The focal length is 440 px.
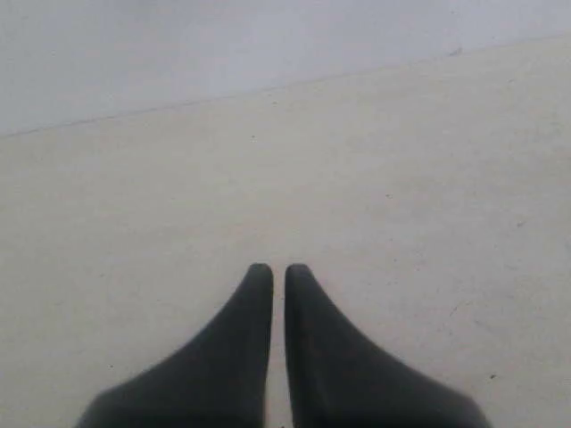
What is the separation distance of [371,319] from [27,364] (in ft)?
0.808

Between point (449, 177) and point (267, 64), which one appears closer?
point (449, 177)

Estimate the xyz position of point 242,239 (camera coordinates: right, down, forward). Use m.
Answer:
(-0.035, 0.038, 0.371)

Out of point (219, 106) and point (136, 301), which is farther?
point (219, 106)

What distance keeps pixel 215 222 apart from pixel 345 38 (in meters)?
0.280

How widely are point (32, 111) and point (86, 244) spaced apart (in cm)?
25.0

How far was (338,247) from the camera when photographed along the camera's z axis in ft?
1.139

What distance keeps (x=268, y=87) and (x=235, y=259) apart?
0.882 feet

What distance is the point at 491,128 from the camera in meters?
0.425

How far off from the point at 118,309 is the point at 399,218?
234 mm

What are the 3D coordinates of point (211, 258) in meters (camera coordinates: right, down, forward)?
(-0.059, 0.053, 0.363)

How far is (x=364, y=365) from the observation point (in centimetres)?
6.9

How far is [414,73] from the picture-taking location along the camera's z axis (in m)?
0.530

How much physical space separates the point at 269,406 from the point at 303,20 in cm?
40.4

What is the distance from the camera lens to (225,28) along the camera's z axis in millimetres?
509

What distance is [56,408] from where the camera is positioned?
287mm

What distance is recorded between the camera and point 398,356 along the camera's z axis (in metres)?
0.274

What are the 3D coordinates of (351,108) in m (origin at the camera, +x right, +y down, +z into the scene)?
(0.076, -0.097, 0.496)

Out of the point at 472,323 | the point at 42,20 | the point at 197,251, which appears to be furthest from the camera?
the point at 42,20

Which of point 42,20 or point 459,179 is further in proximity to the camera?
point 42,20

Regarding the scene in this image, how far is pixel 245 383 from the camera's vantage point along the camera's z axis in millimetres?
61

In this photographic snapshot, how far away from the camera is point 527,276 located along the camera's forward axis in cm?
30.5

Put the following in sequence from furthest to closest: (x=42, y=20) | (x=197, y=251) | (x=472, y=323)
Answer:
(x=42, y=20) → (x=197, y=251) → (x=472, y=323)
